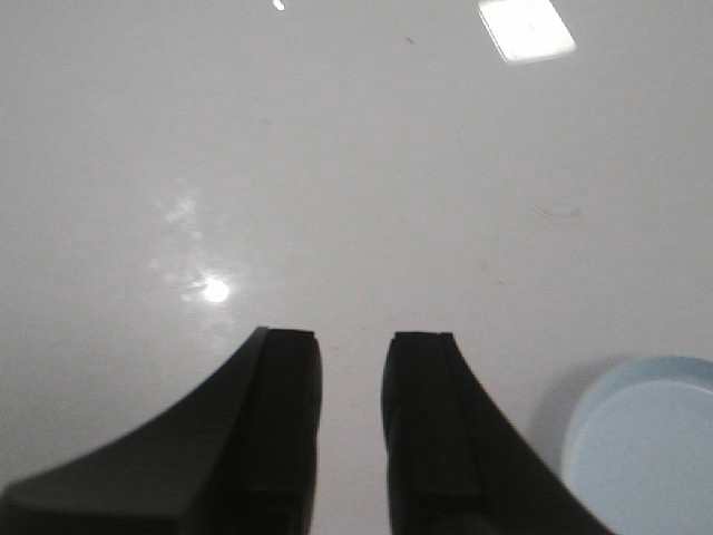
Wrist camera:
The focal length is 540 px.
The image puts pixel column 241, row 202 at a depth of 0.426m.
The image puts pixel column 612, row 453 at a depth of 0.343m.
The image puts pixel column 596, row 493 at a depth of 0.330m.
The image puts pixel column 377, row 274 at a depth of 0.400m.
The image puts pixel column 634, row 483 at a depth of 0.334m.
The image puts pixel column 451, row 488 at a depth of 0.071m.
